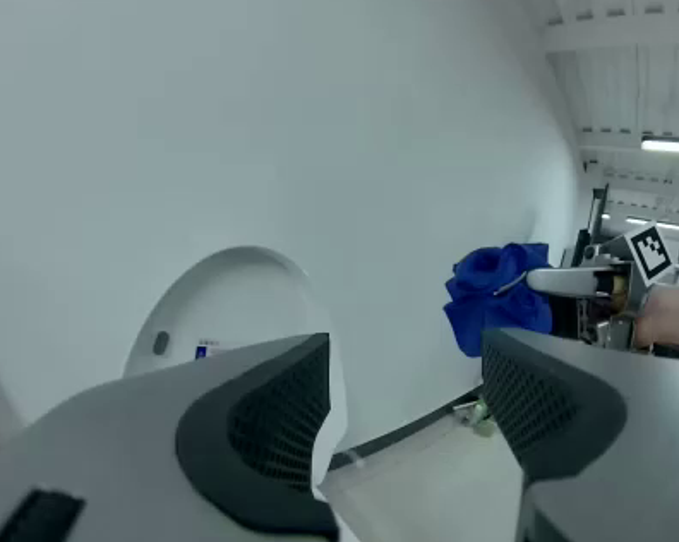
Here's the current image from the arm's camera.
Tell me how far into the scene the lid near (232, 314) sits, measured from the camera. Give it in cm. about 48.7 cm
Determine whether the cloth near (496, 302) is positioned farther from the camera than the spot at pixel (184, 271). no
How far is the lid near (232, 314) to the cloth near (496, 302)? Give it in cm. about 43.3 cm
